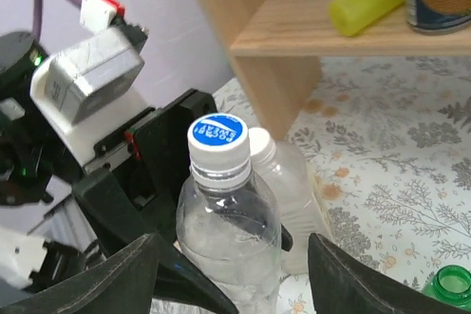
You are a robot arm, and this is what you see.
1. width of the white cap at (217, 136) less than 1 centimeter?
No.
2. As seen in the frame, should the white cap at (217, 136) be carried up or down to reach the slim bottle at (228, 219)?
Down.
